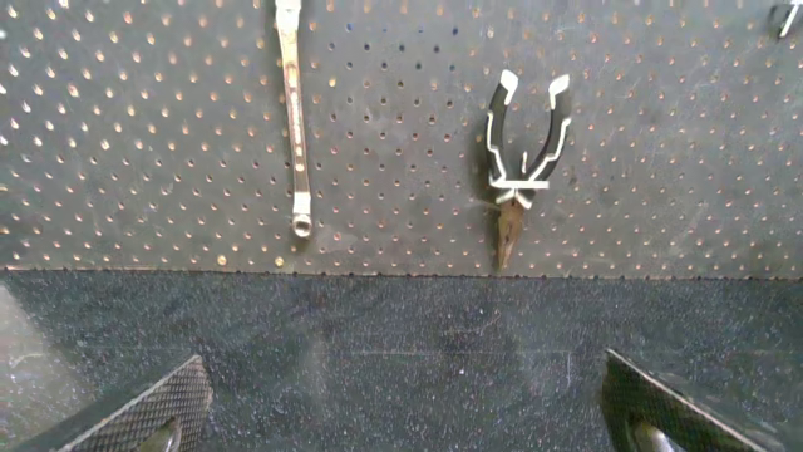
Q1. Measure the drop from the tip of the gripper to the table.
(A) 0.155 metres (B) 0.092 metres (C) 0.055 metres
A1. A

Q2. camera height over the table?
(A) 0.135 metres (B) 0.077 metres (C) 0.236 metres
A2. C

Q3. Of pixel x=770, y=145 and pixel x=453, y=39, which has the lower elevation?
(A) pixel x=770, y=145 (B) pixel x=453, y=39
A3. A

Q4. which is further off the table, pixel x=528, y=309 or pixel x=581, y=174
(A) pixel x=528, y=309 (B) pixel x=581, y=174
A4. B

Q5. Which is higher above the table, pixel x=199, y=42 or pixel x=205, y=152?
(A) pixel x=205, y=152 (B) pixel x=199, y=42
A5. B

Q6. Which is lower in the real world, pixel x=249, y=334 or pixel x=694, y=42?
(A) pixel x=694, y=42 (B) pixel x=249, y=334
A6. B

